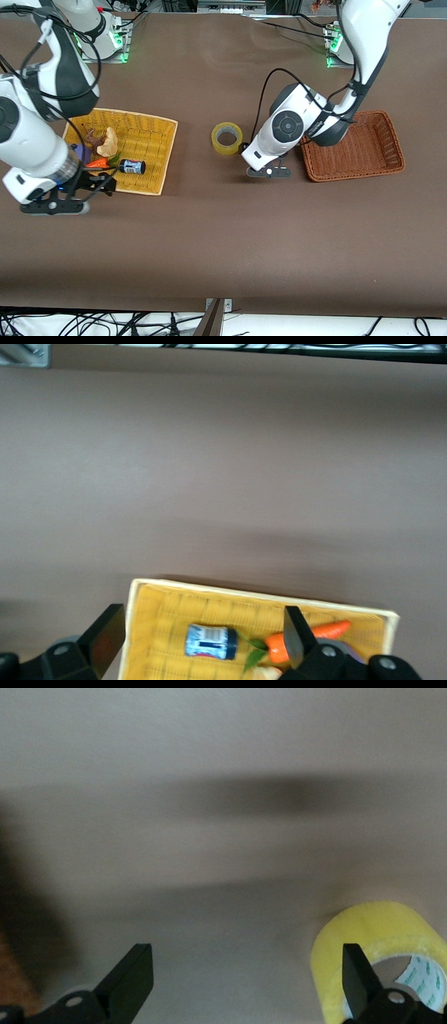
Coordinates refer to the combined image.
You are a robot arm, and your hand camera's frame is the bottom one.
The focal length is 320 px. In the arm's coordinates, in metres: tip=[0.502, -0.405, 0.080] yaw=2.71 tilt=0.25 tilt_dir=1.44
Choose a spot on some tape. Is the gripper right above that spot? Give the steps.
Tape: pixel (391, 946)
Where the gripper would land: (245, 873)
Offset right in the image ≈ 0.096 m
Offset up in the image ≈ -0.036 m
Image right, in the arm's axes = (cos(yaw), sin(yaw)) = (cos(2.71), sin(2.71)) = (-0.908, 0.418)
Image up, in the arm's axes = (-sin(yaw), cos(yaw)) = (-0.418, -0.908)
Move = offset right × image right + offset up × image up = 0.096 × (-0.908, 0.418) + (-0.036) × (-0.418, -0.908) = (-0.072, 0.073) m
Goal = tip + move = (0.502, -0.405) + (-0.072, 0.073) = (0.430, -0.332) m
Length of the move = √((-0.072)² + 0.073²) = 0.103 m
Lined up (within 0.02 m)? 0.103 ≥ 0.02, so no
